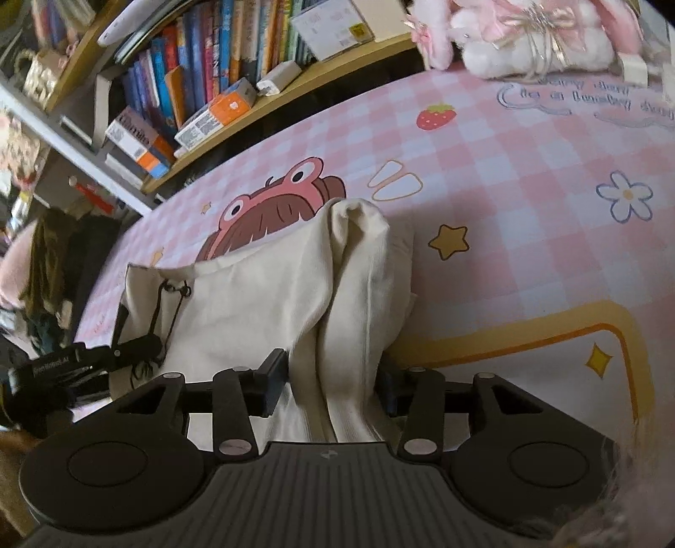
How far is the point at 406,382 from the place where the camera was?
0.091 meters

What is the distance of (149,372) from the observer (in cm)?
23.6

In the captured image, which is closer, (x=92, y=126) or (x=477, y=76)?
(x=477, y=76)

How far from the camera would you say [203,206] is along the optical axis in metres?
0.397

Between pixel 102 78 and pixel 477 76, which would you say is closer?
pixel 477 76

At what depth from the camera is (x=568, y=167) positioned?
0.148 metres

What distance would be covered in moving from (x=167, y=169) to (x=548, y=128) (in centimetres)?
54.6

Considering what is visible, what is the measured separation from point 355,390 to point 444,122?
0.747 ft

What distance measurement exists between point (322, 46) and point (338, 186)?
0.786ft

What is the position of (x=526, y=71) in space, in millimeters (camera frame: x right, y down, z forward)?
(174, -181, 186)

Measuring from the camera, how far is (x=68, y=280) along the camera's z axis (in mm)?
544

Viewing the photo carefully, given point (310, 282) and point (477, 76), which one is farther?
point (477, 76)

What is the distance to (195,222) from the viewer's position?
0.387m

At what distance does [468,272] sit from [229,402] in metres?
0.138

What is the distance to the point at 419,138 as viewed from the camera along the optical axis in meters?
0.234

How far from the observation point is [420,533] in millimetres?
34

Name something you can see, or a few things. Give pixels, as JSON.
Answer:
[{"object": "cream garment", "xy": [253, 303]}]

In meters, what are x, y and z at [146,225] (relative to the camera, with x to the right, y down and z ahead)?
(-0.342, -0.102, 0.524)
